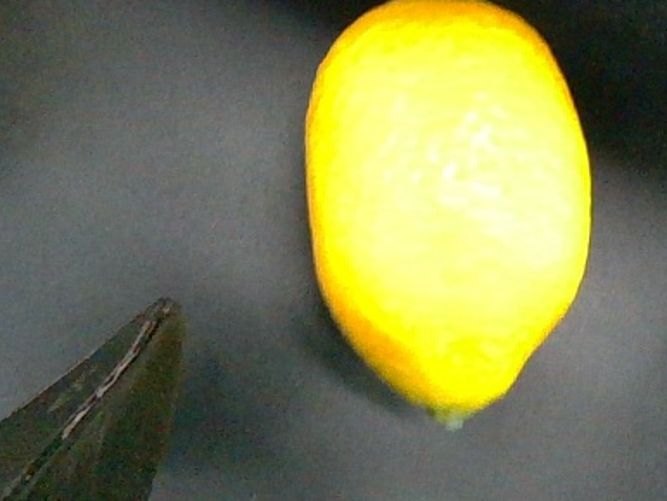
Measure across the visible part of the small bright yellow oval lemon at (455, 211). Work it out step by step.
True span ≈ 5.7 cm
Opposite edges: (308, 211), (591, 211)
Span in the image = 591 - 308 = 283 px
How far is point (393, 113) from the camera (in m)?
0.129
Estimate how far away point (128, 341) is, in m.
0.087
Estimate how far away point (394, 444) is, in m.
0.167
